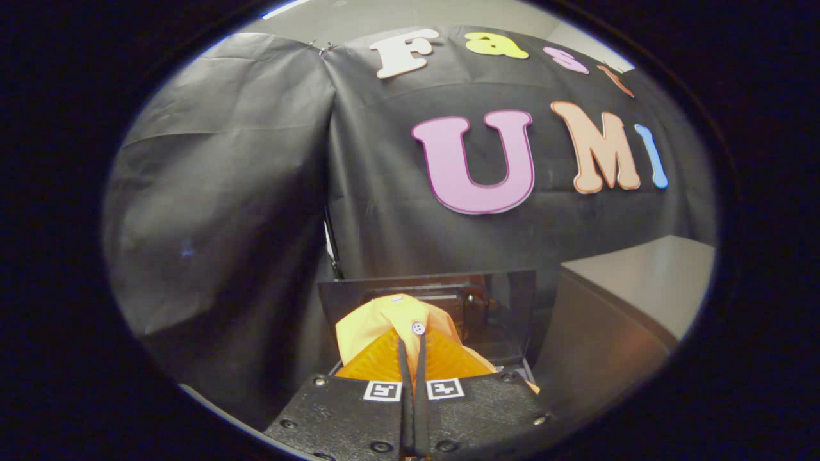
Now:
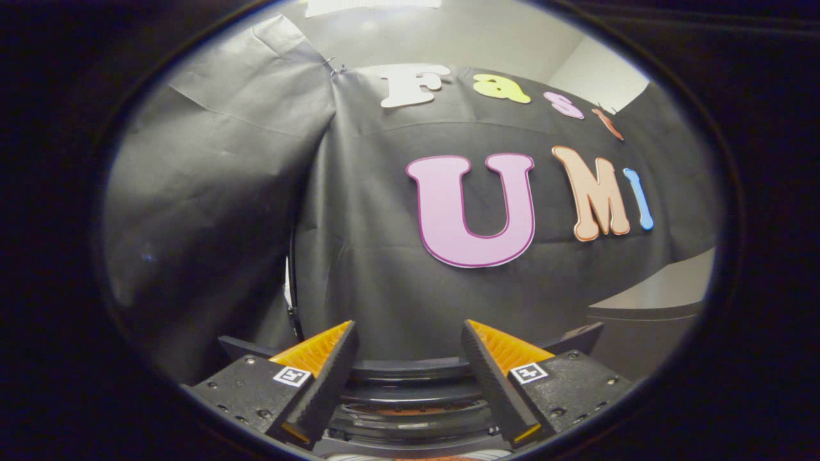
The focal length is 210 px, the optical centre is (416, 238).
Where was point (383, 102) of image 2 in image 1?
[379, 73]
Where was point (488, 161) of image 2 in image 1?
[486, 119]
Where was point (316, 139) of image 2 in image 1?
[325, 121]
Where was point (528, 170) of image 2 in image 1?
[526, 125]
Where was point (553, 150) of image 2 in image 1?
[552, 105]
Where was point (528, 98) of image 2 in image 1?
[525, 54]
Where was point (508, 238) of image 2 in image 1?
[509, 187]
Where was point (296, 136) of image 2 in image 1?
[307, 126]
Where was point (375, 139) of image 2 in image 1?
[380, 108]
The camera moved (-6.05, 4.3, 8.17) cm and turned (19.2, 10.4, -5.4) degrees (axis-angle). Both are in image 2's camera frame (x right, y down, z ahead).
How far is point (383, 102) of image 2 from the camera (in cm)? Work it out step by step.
Match in image 1: (379, 73)
Lens distortion: too large to triangulate
Depth ≈ 51.1 cm
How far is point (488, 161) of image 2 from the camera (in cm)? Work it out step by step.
Match in image 1: (486, 119)
Lens distortion: too large to triangulate
Depth ≈ 45.3 cm
